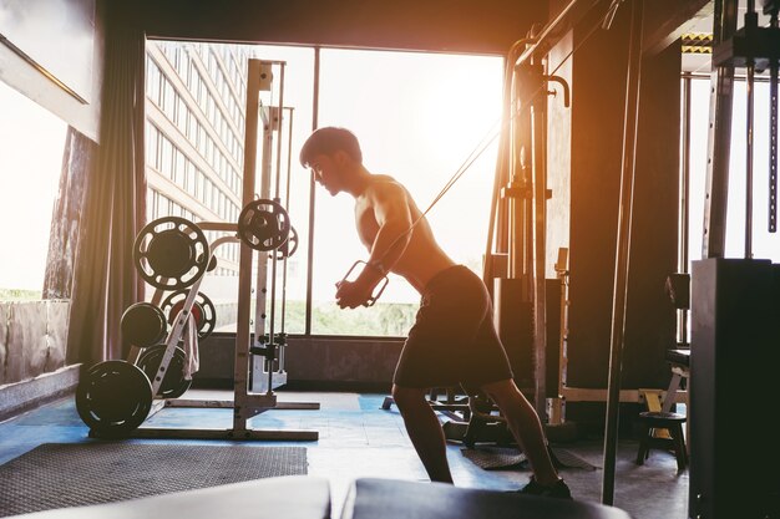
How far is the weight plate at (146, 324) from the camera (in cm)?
407.4
